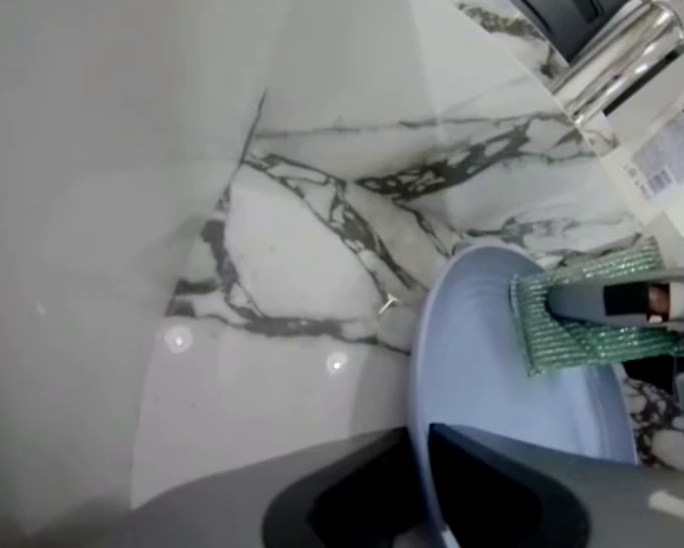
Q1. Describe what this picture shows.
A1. A gripper holds the edge of a light blue plate while a green scrubbing pad held by another gripper rests against it, above a white marble-patterned surface with dark veins.

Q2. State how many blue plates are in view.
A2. There is one blue plate.

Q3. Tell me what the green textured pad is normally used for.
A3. Scrubbing dishes and surfaces clean.

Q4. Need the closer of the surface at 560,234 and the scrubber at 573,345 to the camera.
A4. The scrubber at 573,345

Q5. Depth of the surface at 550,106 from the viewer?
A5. 0.113 m

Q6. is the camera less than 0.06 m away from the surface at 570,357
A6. No

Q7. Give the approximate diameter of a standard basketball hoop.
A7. About 46 cm (18 inches).

